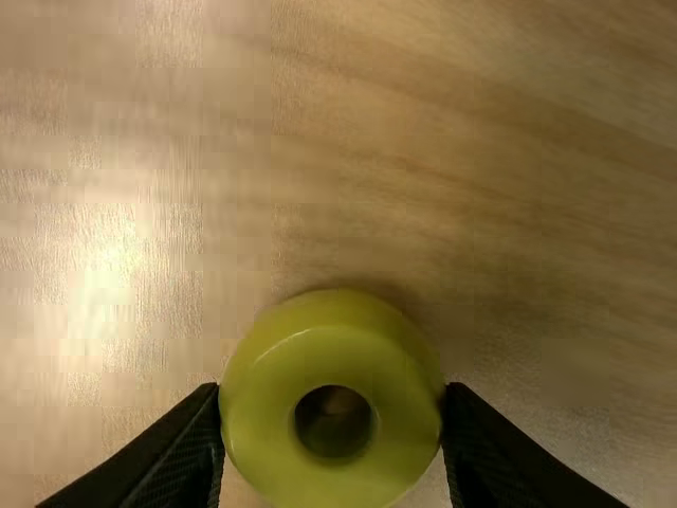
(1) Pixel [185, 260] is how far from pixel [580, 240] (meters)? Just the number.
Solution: 0.093
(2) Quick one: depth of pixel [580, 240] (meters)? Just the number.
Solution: 0.098
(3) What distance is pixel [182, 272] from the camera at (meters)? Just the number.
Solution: 0.095
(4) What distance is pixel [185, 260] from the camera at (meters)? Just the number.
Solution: 0.094
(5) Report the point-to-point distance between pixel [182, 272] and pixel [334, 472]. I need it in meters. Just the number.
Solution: 0.054
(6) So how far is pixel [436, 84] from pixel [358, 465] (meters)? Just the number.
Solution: 0.082
